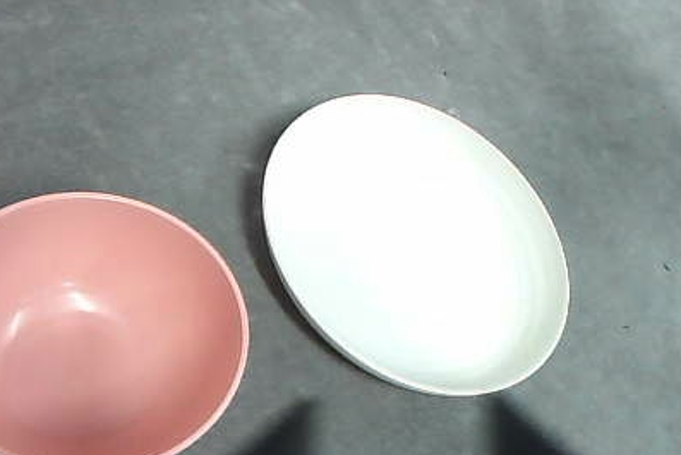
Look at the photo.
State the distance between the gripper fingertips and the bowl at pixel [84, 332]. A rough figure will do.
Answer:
27 cm
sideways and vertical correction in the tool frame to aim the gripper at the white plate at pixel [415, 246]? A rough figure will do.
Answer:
right: 1 cm, down: 10 cm
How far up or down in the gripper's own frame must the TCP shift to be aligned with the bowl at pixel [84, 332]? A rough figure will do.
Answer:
down: 10 cm
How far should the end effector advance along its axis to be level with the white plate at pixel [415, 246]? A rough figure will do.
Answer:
33 cm
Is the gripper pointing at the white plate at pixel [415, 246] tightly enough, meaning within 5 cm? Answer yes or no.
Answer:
no
